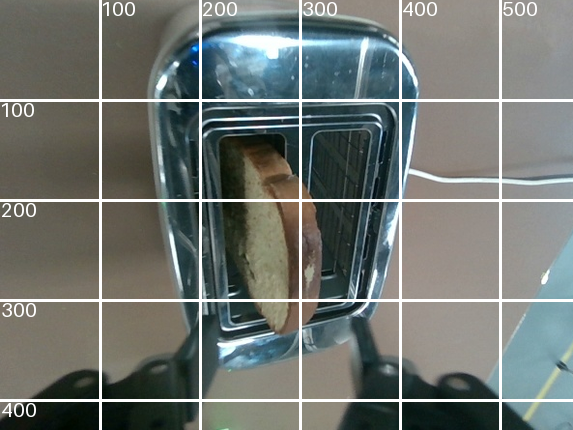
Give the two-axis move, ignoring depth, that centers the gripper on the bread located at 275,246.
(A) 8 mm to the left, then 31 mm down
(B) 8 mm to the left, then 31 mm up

B

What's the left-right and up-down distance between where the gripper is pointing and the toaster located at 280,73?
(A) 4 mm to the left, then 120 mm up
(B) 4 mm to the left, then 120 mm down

A

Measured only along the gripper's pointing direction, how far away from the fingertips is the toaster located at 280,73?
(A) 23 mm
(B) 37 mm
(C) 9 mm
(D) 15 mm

B

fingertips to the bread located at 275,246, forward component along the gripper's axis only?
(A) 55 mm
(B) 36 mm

B

